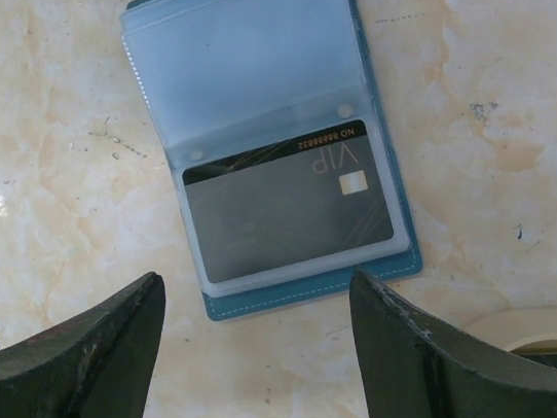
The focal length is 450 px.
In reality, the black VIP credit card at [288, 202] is 5.3 cm wide.
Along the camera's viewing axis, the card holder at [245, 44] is 19.3 cm out.
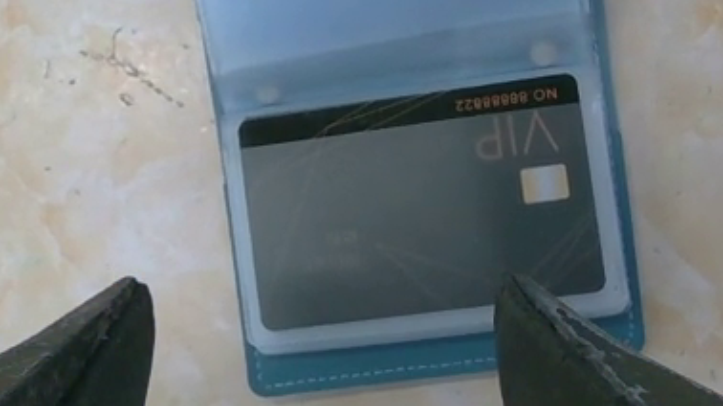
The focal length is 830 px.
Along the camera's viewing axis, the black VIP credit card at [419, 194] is 20.4 cm out.
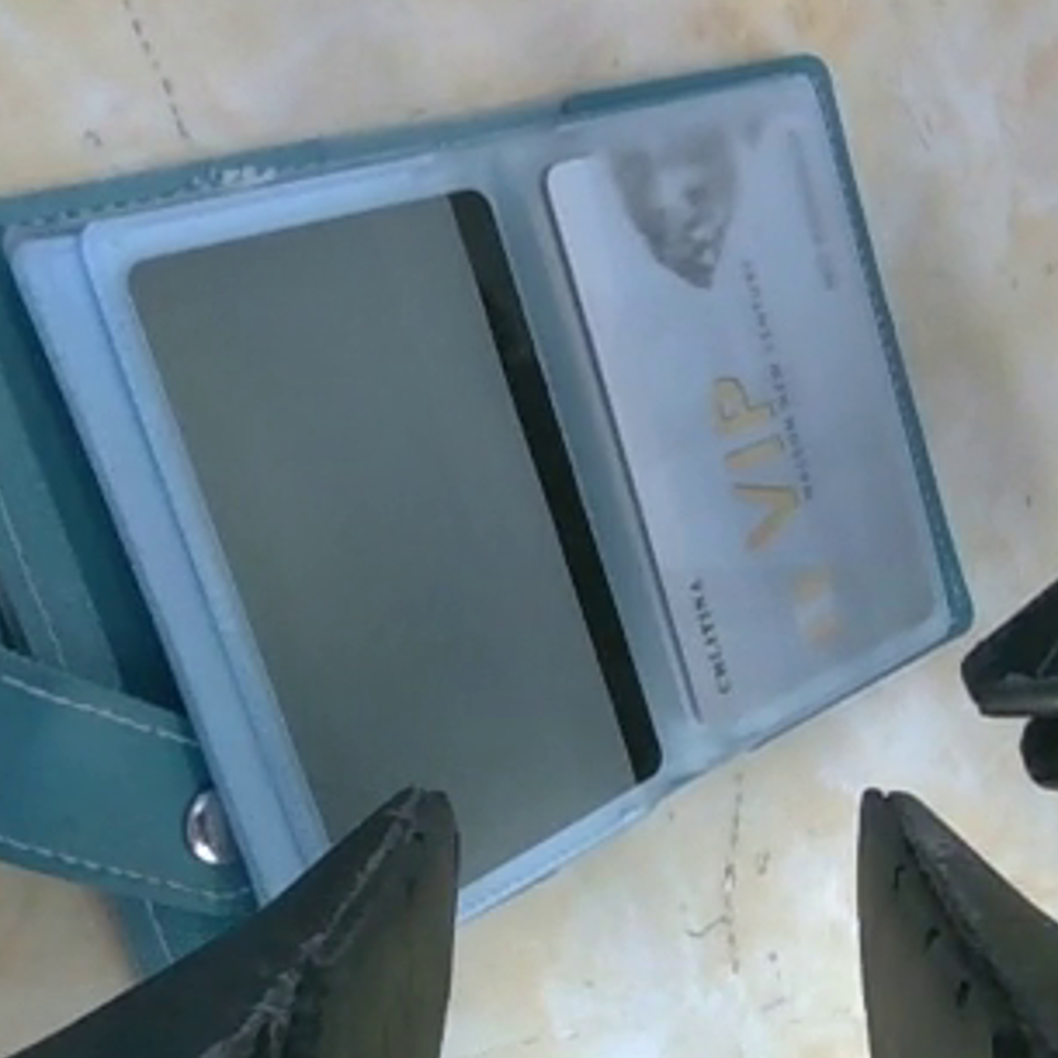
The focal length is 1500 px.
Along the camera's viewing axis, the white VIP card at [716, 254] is 22.4 cm out.
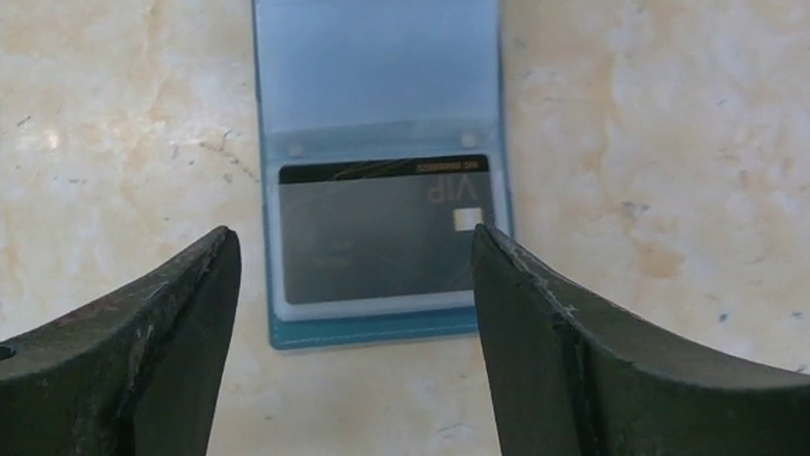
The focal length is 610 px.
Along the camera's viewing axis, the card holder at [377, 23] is 23.7 cm out.
